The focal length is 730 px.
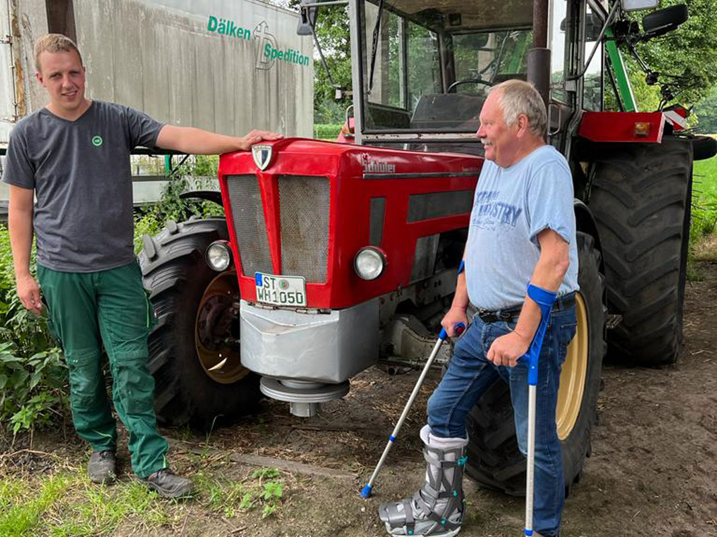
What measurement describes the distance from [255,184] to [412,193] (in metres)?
0.70

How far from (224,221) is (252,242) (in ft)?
2.41

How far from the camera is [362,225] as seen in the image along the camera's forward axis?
9.64 ft

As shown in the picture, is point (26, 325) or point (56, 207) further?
point (26, 325)

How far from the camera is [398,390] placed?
14.8 feet

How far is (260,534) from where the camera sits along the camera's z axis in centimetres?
278

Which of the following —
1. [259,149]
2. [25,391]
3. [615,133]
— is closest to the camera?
[259,149]

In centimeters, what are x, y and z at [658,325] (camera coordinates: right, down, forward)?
(188, 36, 457)

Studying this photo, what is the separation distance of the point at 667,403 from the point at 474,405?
2053 millimetres

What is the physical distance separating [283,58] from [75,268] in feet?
29.1

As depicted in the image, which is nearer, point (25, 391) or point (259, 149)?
point (259, 149)

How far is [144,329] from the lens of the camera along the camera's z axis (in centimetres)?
316

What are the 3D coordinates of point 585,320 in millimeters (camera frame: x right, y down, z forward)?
(963, 221, 3098)

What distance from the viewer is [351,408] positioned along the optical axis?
422cm

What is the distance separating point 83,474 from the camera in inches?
127

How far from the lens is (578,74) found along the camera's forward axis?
4.05 metres

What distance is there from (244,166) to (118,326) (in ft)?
2.84

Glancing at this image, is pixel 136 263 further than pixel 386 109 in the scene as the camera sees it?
No

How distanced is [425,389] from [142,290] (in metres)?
2.01

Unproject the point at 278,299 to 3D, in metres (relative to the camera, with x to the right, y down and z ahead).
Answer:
(-0.32, 0.13, 2.96)

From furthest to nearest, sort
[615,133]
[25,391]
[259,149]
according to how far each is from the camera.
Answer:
[615,133] → [25,391] → [259,149]

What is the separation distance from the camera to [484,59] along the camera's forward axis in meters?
4.05

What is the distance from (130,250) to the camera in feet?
10.2
